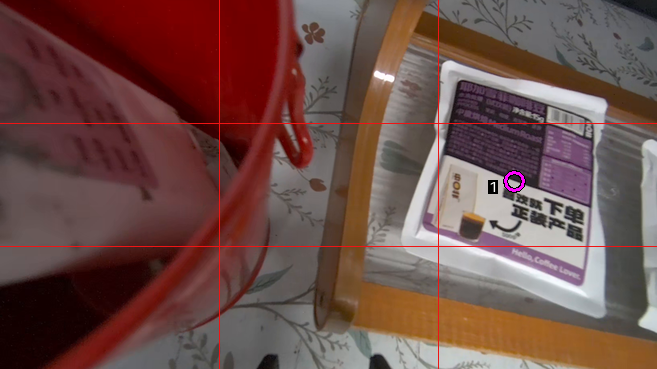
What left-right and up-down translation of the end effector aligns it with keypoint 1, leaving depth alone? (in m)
right: 0.101 m, then up: 0.038 m
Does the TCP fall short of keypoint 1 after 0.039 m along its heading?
yep
